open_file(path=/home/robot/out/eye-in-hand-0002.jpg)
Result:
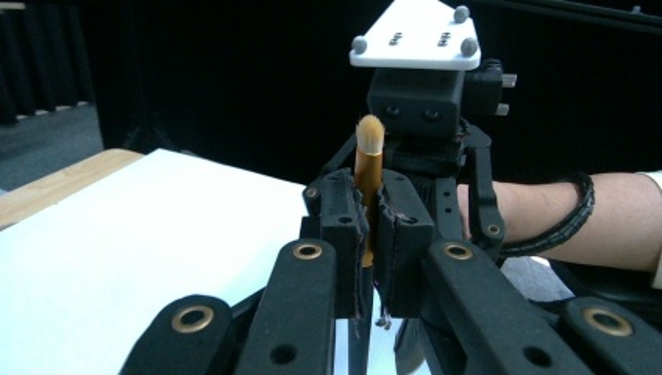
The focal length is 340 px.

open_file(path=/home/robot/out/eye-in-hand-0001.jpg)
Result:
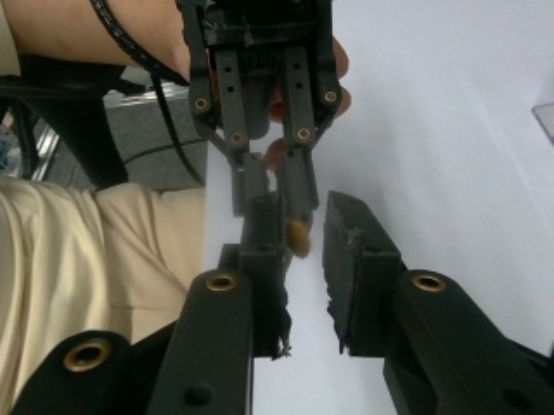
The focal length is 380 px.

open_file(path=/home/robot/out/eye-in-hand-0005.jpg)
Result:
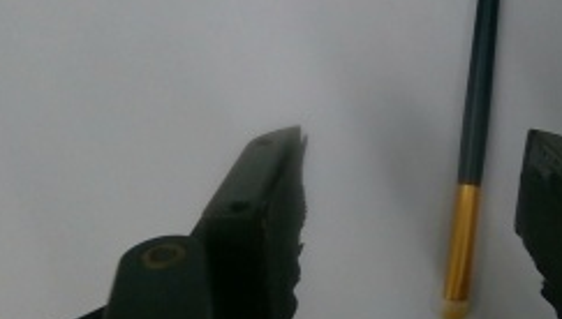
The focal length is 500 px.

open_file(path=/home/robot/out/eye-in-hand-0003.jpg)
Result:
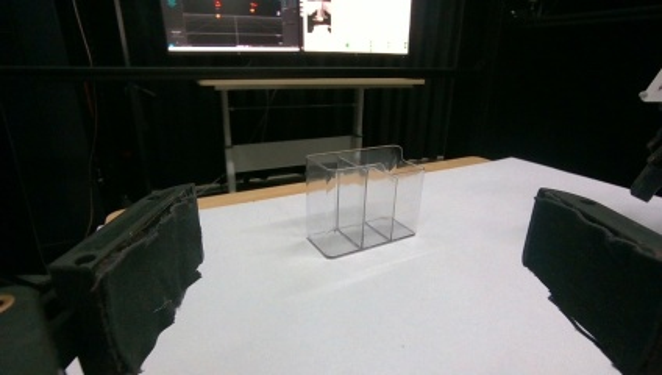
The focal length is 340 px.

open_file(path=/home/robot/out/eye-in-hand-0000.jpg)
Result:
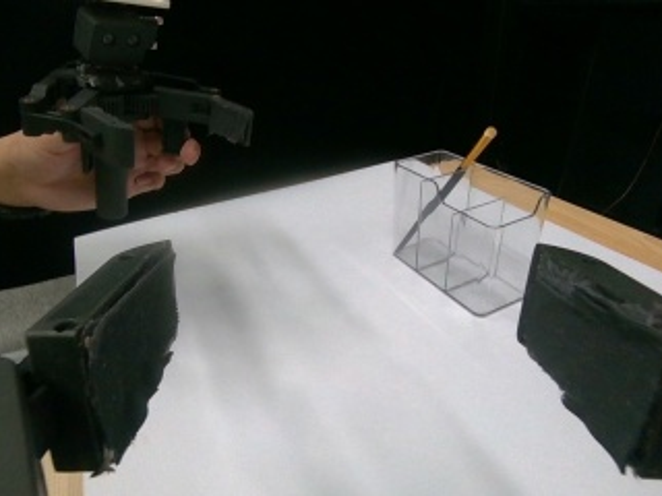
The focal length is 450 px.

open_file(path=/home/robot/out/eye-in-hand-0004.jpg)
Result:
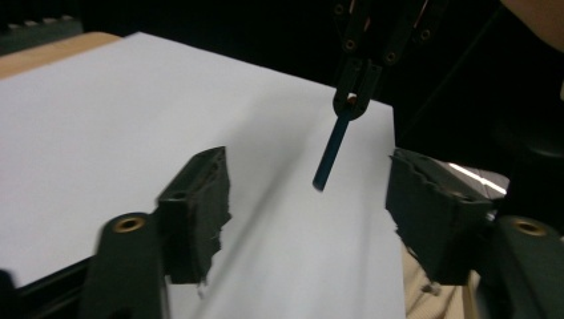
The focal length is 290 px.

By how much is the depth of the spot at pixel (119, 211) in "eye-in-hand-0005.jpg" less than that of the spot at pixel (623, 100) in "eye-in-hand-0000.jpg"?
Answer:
1.154 m
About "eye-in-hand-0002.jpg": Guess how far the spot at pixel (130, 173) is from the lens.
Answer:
0.520 m
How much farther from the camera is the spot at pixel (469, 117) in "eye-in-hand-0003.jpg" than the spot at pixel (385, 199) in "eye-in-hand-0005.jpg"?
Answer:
1.452 m
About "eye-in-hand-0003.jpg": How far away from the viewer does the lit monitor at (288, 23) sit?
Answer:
1.652 m
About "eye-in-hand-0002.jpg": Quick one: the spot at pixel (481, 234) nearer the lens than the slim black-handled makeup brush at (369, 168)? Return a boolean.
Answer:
false
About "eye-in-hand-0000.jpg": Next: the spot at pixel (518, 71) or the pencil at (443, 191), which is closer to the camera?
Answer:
the pencil at (443, 191)
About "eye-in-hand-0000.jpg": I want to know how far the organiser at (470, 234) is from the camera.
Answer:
0.362 m
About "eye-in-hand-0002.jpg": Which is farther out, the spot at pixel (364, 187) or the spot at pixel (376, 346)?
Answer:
the spot at pixel (376, 346)
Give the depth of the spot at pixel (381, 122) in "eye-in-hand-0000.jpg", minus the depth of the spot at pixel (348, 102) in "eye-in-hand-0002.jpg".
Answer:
0.272 m
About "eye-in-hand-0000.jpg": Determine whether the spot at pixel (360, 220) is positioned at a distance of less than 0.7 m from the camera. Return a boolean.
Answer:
true
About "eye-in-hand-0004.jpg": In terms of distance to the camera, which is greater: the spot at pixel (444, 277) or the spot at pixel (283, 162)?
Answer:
the spot at pixel (283, 162)
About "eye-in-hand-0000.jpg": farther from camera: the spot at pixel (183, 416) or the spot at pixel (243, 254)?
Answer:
the spot at pixel (243, 254)
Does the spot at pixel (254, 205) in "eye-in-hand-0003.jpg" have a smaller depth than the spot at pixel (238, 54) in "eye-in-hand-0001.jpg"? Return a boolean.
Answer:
false
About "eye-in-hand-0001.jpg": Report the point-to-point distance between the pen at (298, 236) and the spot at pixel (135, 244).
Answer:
0.264 m
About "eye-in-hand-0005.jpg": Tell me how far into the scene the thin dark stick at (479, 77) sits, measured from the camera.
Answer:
0.152 m
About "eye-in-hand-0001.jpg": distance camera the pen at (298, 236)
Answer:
0.144 m
